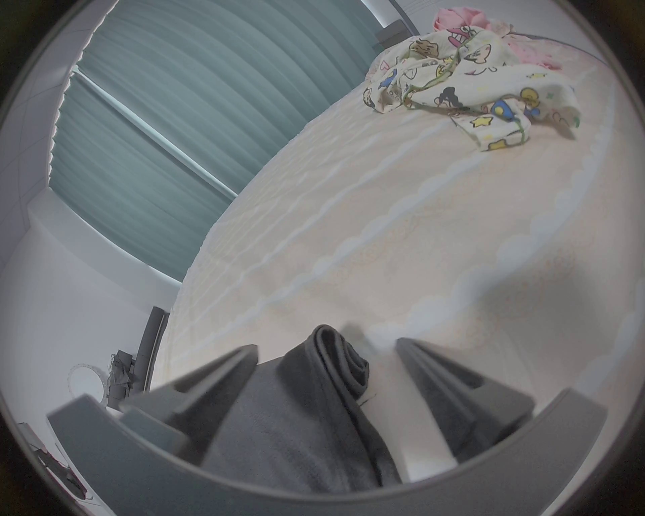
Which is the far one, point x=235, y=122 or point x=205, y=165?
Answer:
point x=205, y=165
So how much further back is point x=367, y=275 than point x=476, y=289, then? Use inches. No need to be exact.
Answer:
2
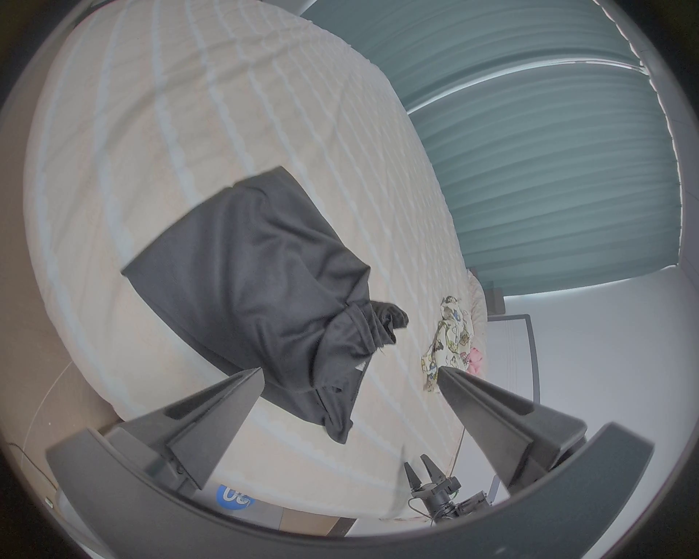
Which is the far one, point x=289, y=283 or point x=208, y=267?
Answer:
point x=289, y=283
